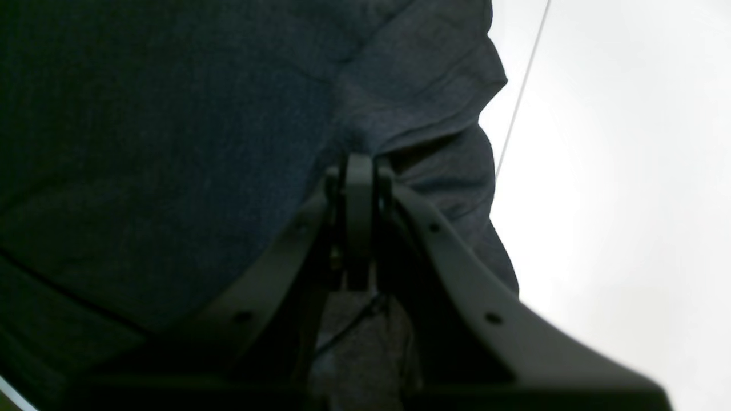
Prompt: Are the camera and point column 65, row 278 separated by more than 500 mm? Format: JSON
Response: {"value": false}

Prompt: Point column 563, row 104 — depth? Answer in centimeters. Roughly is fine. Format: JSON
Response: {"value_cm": 18}

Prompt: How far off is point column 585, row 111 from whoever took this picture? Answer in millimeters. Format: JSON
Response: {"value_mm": 182}

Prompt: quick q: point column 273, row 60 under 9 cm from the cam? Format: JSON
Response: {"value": false}

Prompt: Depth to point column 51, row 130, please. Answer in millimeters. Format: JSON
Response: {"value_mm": 234}

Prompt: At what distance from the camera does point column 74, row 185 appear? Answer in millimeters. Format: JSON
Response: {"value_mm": 235}

